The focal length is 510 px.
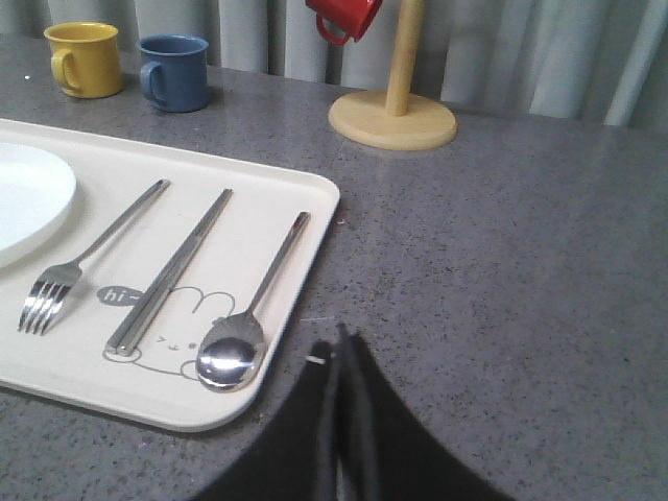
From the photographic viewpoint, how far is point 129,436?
10.21 inches

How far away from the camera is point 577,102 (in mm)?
646

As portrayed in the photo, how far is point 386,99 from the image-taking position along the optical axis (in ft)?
1.949

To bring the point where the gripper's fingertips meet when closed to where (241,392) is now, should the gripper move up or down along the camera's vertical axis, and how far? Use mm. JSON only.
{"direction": "down", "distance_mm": 52}

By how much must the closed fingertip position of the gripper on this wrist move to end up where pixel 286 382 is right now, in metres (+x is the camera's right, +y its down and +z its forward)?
(-0.028, 0.050, 0.177)

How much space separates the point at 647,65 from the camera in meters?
0.604

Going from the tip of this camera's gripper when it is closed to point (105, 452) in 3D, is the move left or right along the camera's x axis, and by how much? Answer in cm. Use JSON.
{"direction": "left", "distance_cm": 11.2}

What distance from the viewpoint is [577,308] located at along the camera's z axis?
0.360 meters

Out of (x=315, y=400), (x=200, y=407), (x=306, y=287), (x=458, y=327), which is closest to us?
(x=315, y=400)

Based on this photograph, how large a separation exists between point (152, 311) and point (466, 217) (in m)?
0.267

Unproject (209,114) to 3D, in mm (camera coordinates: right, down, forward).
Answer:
(-137, -140, 583)

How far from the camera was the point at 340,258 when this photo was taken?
0.387 meters

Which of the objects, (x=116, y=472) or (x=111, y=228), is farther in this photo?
(x=111, y=228)

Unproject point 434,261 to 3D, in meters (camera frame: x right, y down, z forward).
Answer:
(0.079, 0.018, 0.392)

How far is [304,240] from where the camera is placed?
15.71 inches

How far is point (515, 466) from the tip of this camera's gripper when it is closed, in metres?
0.188

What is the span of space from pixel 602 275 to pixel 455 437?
202 mm

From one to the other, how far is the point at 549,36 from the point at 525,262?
1.164ft

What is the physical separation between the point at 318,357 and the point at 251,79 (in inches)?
24.78

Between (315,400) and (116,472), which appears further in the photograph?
(116,472)

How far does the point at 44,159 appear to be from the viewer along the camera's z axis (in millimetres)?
434

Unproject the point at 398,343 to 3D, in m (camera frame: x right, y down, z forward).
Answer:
(0.042, 0.066, 0.321)

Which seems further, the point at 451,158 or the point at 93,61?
the point at 93,61

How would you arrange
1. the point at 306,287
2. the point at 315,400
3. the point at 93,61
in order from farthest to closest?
the point at 93,61
the point at 306,287
the point at 315,400

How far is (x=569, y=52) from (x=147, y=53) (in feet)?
1.567

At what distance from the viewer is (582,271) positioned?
1.295 feet

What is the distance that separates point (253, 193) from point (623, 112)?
0.482 metres
